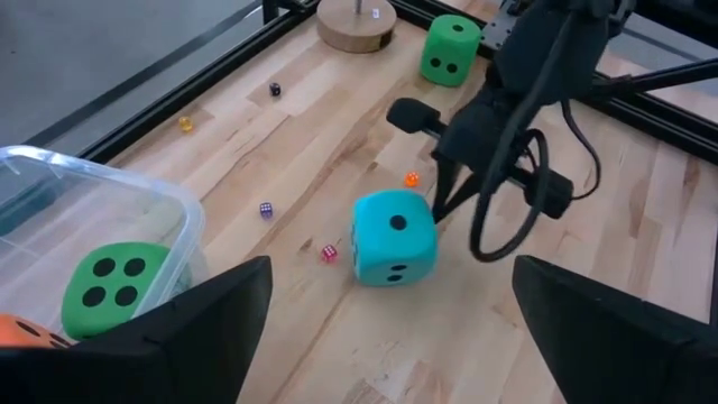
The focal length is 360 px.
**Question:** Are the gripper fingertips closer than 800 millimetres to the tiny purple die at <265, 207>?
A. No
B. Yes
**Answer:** B

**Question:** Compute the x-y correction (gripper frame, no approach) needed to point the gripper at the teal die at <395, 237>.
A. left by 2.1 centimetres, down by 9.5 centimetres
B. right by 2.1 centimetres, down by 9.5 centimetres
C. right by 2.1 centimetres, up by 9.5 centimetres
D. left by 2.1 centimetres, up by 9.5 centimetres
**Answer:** B

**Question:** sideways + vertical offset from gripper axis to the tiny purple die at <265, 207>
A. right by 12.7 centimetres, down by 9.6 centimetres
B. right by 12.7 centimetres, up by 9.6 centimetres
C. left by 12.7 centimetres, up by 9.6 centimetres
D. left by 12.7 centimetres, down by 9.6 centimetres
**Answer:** D

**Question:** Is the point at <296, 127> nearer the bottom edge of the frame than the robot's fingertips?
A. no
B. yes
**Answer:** A

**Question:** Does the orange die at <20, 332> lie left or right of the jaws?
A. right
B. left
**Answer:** B

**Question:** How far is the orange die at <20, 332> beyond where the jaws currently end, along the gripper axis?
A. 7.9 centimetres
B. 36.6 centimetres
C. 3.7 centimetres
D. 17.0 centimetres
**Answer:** A

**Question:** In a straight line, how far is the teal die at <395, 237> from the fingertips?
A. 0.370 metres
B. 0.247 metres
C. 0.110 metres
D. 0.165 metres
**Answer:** B

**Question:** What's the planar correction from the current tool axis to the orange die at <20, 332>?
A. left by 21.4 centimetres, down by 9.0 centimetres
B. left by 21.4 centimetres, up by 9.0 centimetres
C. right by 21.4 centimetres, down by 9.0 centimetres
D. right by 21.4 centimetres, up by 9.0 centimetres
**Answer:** A

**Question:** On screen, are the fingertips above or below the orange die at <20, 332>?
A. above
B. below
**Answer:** A

